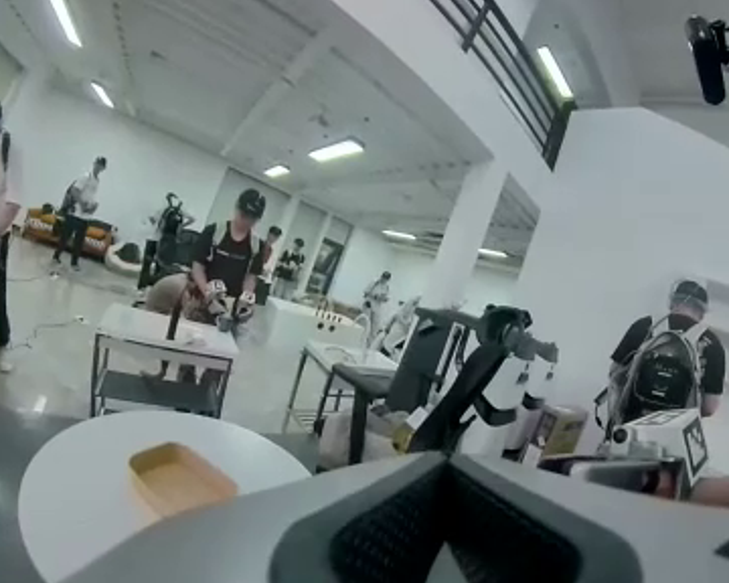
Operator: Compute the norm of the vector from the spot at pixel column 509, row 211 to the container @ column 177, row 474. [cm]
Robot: 409.4
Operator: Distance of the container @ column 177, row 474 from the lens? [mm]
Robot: 433
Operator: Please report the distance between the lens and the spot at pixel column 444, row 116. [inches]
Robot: 77.3
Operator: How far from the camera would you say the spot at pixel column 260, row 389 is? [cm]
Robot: 289.3
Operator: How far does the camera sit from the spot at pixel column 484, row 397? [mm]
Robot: 1334
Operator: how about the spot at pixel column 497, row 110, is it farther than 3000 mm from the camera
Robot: no
